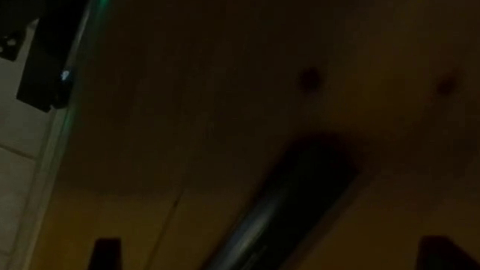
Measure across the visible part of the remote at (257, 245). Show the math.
Actual span ≈ 4.0 cm
Opposite edges: (233, 226), (282, 265)
Span in the image = sqrt((282 - 233)^2 + (265 - 226)^2) = 63 px
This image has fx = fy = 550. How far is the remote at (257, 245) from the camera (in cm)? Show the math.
Depth = focal length * actual span / span in the image = 550 * 4.0 / 63 = 34.9 cm
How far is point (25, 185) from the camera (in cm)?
150.6
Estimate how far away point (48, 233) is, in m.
0.385
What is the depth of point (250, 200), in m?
0.356
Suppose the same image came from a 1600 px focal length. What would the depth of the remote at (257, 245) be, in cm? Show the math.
Depth = focal length * actual span / span in the image = 1600 * 4.0 / 63 = 101.6 cm
